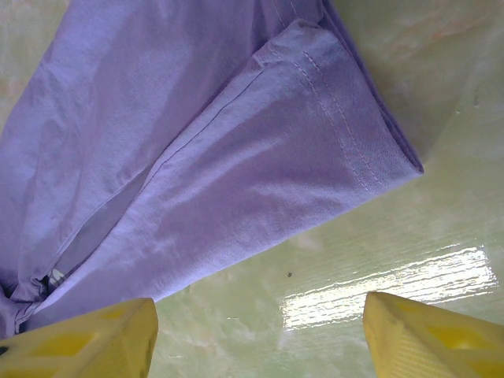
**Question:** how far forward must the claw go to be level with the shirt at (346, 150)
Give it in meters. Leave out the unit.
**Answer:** 0.062

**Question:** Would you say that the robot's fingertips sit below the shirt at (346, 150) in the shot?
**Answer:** yes

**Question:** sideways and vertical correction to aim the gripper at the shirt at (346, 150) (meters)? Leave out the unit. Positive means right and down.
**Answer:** [+0.039, -0.031]

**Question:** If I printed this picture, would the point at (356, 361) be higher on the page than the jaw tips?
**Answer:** no

